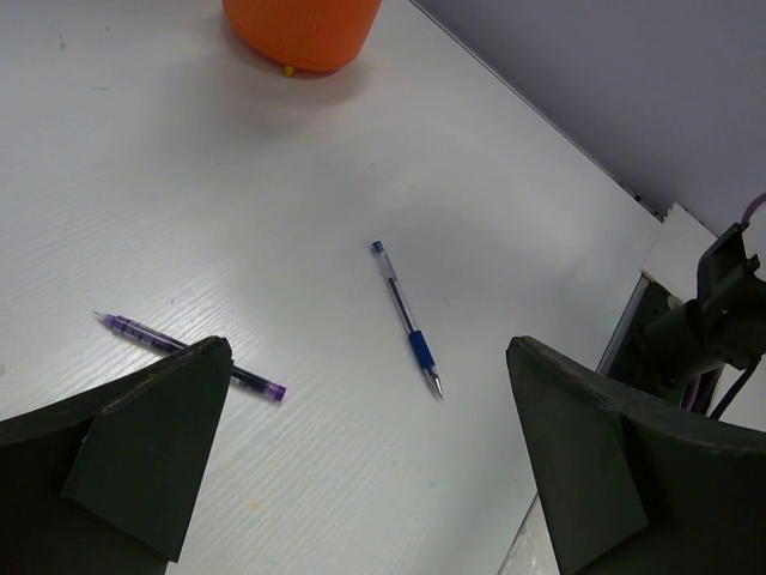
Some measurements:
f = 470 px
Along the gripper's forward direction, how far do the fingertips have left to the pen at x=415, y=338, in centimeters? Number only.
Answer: 11
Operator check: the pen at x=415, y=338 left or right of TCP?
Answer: right
